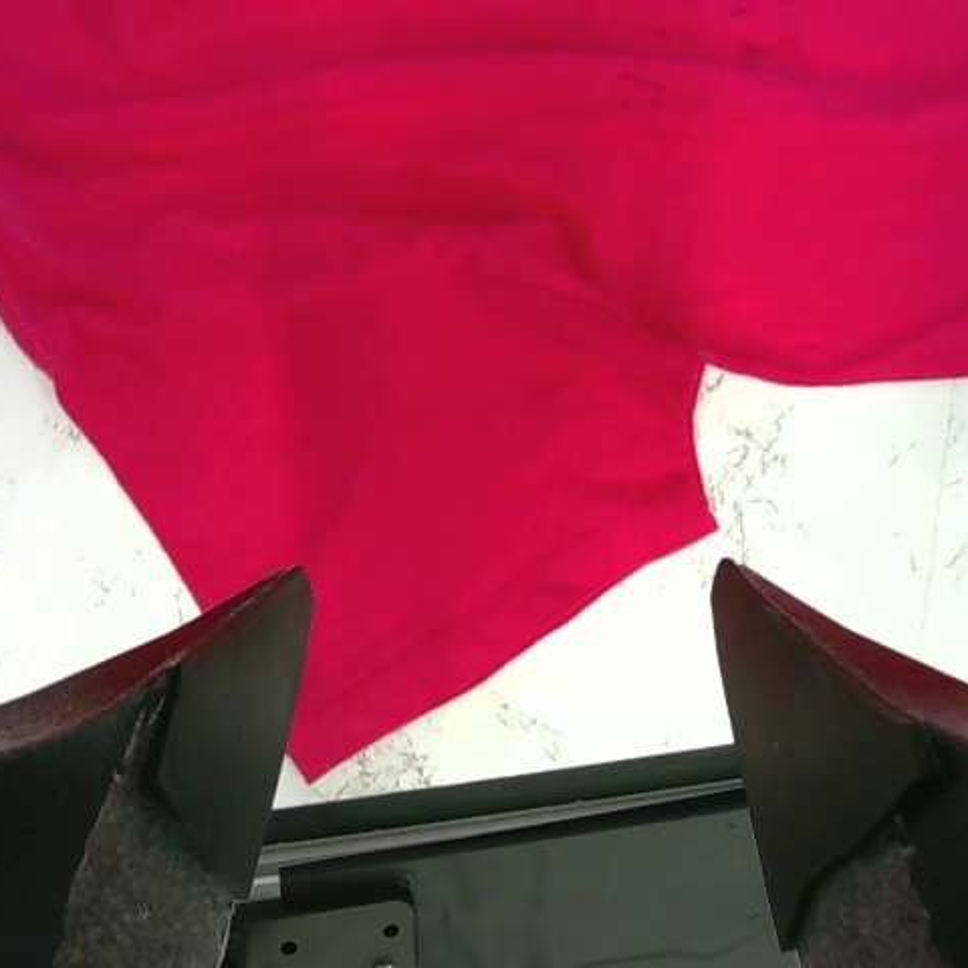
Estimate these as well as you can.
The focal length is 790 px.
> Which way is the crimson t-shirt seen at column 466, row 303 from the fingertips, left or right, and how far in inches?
left by 0.6 in
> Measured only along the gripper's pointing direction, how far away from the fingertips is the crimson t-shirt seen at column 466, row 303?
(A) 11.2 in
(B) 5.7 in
(B) 5.7 in
